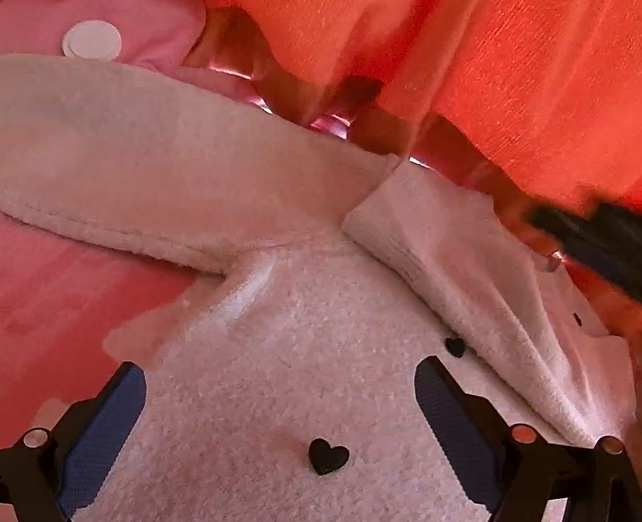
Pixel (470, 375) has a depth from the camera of 24.0 centimetres.
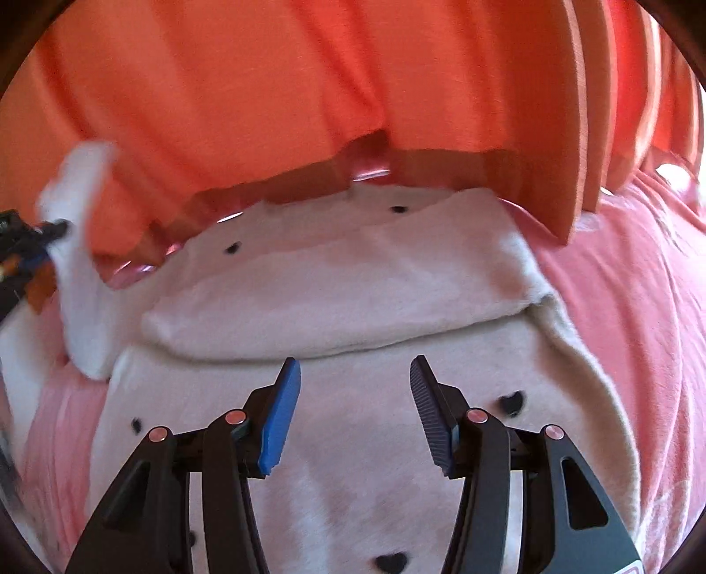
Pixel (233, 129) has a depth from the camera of 26.2 centimetres.
